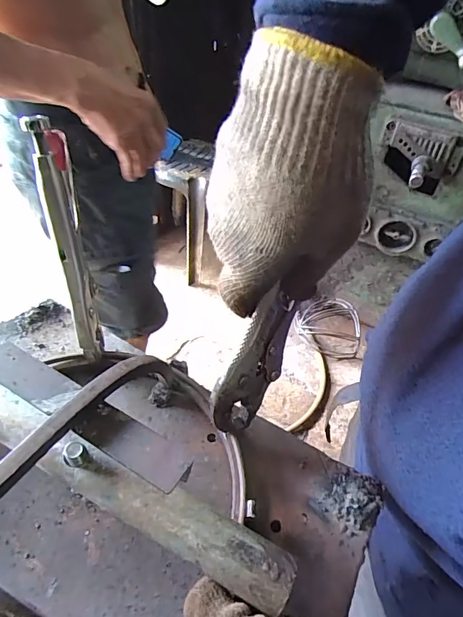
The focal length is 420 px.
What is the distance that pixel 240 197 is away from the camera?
0.204 metres

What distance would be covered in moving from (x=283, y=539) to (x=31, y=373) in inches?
7.82

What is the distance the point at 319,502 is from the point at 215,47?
1890 millimetres

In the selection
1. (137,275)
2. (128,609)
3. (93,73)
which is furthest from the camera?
(137,275)

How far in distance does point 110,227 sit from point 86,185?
3.04 inches

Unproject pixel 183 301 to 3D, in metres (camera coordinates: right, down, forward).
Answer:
(-0.184, -0.027, 1.607)

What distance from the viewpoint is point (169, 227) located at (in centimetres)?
189.6

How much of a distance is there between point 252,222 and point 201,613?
0.679ft

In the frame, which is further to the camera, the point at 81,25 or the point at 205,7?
the point at 205,7

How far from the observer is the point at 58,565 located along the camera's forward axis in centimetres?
26.8

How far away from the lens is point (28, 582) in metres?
0.260

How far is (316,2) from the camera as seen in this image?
0.160 metres

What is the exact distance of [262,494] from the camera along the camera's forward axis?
0.304 meters

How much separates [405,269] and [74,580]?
1384mm

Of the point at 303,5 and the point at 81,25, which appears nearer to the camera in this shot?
the point at 303,5

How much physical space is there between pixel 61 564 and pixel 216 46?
192.9 centimetres

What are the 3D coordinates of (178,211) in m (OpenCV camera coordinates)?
(-0.242, -0.441, 1.892)

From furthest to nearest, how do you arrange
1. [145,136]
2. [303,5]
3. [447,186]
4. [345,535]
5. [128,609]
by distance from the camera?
[447,186] > [145,136] > [345,535] > [128,609] > [303,5]

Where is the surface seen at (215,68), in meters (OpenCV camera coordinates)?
(-0.067, -1.026, 1.780)

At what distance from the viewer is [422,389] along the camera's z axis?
240mm

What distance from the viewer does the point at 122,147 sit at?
579 mm

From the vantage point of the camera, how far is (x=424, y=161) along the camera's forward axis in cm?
101.5
